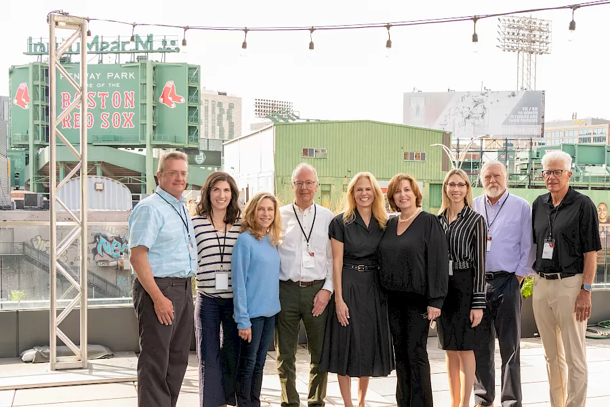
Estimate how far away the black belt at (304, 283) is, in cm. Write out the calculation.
Opposite edges: (279, 283), (323, 283)
Real size: about 25.9 cm
Apparent size = 323 - 279 = 44 px
Focal length: about 560 px
Distance from the camera = focal length * real size / apparent size = 560 * 25.9 / 44 = 329.6 cm
